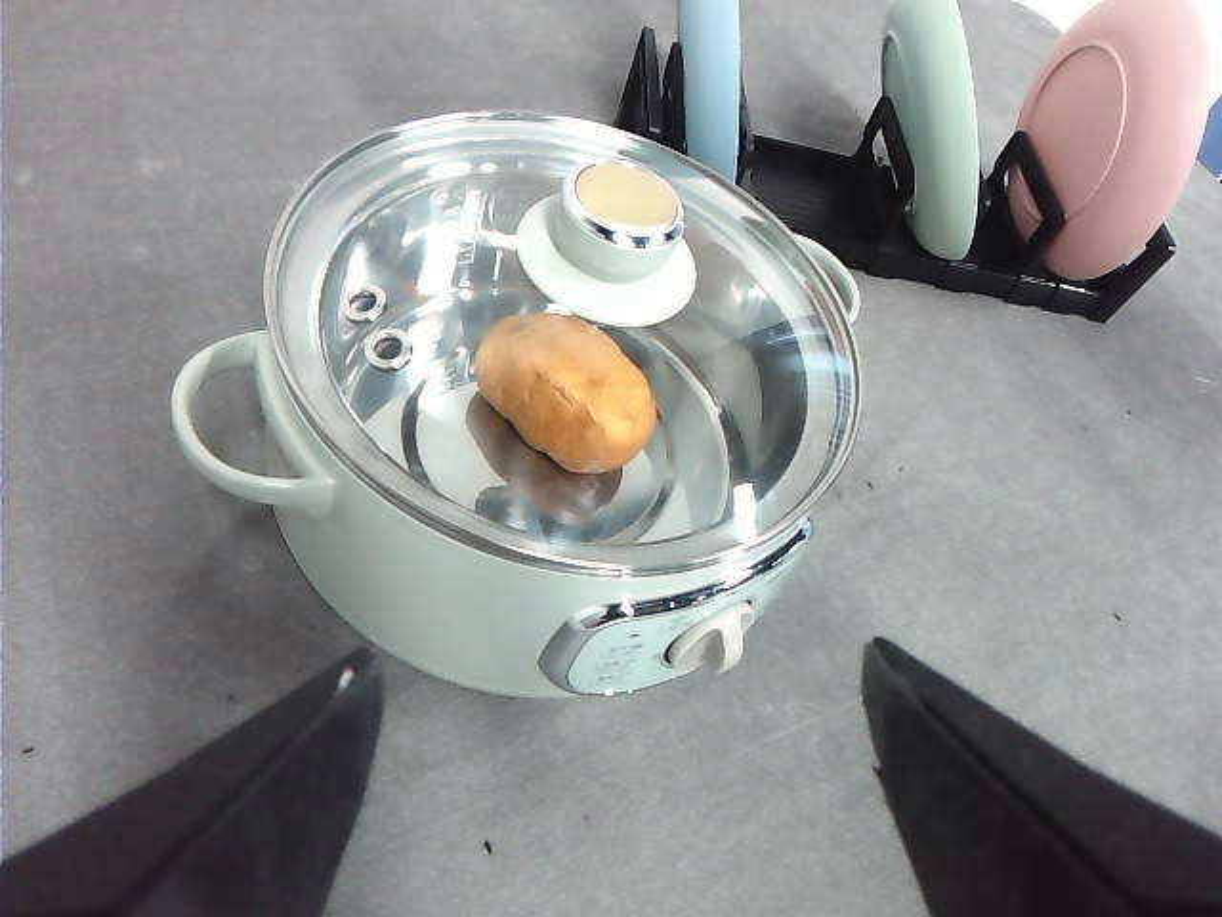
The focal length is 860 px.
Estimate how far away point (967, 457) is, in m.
0.572
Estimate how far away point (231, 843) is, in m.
0.084
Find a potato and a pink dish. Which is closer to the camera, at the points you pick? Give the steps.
Potato: pixel (554, 373), depth ≈ 38.5 cm
Pink dish: pixel (1117, 100), depth ≈ 57.3 cm
Compare the depths: 38.5 < 57.3
Closer to the camera: potato
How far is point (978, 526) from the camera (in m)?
0.540
